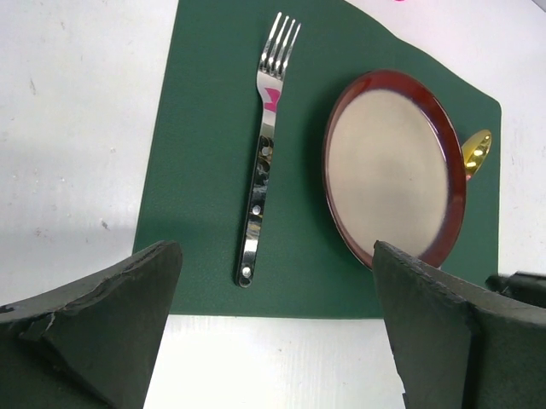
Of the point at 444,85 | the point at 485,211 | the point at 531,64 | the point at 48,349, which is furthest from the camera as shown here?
the point at 531,64

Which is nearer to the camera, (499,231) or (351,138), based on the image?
(351,138)

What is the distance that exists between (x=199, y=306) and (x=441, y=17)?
44.5cm

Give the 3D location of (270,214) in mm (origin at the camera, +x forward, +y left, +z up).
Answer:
(269, 3, -5)

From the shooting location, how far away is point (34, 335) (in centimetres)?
6.2

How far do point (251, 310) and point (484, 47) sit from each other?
485 mm

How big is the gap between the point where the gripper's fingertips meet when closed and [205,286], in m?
0.109

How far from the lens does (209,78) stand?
252 mm

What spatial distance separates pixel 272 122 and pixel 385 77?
0.441 feet

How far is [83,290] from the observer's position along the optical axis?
87mm

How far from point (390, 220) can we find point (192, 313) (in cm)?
20.4

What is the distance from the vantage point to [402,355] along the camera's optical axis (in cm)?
11.3

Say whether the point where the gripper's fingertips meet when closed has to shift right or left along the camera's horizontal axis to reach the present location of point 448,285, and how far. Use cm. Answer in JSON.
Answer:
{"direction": "right", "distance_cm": 4.8}

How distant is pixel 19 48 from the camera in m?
0.194

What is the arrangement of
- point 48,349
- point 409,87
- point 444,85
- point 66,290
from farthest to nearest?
point 444,85
point 409,87
point 66,290
point 48,349

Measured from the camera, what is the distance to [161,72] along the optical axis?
0.770 ft

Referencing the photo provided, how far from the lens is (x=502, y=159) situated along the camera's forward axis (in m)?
0.465

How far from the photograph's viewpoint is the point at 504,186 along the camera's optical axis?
18.25 inches

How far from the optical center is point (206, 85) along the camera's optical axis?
0.251m

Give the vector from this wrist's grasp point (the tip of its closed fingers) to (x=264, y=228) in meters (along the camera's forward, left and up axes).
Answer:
(0.116, 0.007, 0.002)

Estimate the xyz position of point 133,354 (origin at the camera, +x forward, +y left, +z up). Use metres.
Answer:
(0.104, 0.044, -0.046)

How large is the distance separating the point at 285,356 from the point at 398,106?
0.871 feet

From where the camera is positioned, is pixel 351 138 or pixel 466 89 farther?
pixel 466 89

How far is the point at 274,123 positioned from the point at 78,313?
218mm

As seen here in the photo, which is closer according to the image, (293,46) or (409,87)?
(293,46)

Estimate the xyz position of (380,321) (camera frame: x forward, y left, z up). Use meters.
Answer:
(0.323, -0.105, -0.111)

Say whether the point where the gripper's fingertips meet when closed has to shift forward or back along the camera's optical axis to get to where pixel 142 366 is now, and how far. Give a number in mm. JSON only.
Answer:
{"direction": "back", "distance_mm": 39}
